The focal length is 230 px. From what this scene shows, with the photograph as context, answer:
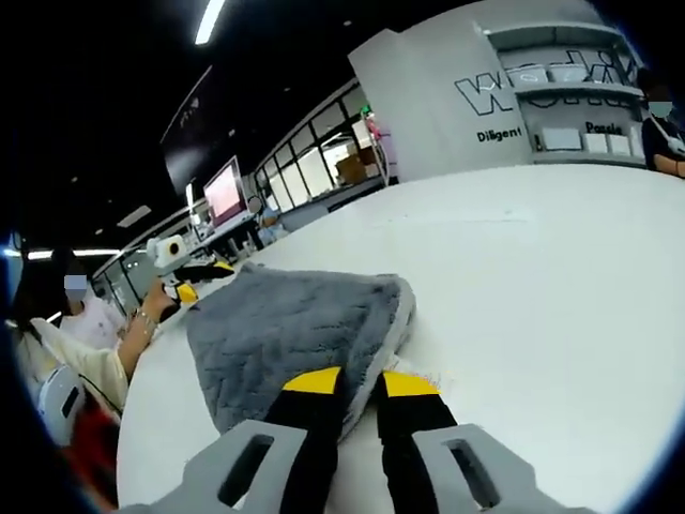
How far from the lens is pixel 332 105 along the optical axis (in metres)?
3.294

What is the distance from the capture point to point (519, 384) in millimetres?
80

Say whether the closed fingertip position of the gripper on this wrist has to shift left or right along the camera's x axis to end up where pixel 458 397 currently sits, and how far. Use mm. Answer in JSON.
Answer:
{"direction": "right", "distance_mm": 40}

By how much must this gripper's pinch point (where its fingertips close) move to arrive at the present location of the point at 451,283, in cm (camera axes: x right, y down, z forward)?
(7.1, -4.2, 5.6)

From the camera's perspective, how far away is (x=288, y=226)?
9.141 ft

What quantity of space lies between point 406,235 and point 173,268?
0.402 m

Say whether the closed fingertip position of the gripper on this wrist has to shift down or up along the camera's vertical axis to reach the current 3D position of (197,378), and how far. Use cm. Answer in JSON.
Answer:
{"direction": "down", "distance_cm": 6.2}

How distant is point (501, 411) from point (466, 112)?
8.740 ft

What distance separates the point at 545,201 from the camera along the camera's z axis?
0.849 ft

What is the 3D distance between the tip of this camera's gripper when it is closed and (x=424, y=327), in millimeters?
45

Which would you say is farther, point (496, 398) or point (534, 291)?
point (534, 291)

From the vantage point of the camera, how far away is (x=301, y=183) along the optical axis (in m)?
4.955

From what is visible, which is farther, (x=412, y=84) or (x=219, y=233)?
(x=412, y=84)

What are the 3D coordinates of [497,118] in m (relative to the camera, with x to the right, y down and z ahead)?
(1.448, -1.533, 1.604)

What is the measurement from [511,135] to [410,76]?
50.80 inches

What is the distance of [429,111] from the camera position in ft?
6.565

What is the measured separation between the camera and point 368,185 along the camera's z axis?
2.556 meters

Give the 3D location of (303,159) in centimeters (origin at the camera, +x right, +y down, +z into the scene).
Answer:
(-115.4, -239.9, 449.8)

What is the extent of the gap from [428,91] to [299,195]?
4.008 metres

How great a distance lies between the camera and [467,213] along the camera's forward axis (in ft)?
1.089

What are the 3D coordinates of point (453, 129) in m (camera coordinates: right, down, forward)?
(1.067, -1.520, 1.977)

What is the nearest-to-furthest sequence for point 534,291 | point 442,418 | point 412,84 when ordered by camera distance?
point 442,418
point 534,291
point 412,84

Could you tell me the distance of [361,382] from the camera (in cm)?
10.0

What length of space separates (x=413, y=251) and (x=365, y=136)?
3.713 m

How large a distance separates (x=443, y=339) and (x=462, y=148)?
2.591 meters

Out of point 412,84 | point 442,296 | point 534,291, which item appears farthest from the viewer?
point 412,84

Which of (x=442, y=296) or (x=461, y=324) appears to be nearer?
(x=461, y=324)
